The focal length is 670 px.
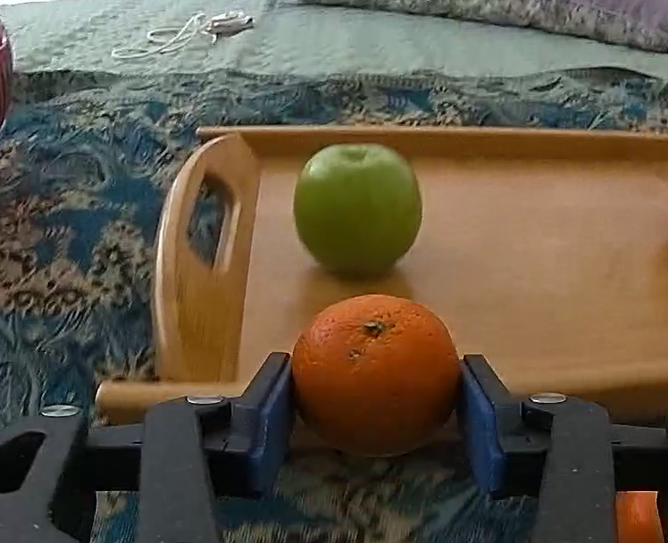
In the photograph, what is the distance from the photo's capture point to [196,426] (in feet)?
0.32

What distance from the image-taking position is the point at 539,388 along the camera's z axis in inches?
8.18

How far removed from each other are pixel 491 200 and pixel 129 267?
0.20m

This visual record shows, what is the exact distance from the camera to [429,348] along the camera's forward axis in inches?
5.30

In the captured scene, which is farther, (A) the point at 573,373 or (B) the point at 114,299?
(B) the point at 114,299

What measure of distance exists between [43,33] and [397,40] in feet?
1.70

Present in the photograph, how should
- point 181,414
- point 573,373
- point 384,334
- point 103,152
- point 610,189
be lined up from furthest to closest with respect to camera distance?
point 103,152
point 610,189
point 573,373
point 384,334
point 181,414

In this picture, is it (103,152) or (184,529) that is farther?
(103,152)

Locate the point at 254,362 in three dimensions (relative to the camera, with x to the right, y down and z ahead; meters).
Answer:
(-0.030, 0.034, 0.249)

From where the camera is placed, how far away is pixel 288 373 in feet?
0.45

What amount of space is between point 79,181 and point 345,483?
0.875 ft

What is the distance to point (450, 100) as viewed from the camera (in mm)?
526

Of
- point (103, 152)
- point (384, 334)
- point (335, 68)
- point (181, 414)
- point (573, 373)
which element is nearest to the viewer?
point (181, 414)

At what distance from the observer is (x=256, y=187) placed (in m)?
0.37

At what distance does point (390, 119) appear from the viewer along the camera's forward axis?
503 mm

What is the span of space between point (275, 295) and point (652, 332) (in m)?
0.16

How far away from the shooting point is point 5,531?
64 mm

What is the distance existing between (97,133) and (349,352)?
1.296 ft

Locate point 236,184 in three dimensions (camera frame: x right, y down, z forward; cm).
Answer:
(-5.3, -4.6, 35.5)

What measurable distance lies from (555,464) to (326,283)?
0.22 metres

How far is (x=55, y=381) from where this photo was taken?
0.794ft

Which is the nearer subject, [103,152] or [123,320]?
[123,320]

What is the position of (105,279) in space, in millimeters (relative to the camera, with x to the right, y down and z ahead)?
(-105, 5, 296)
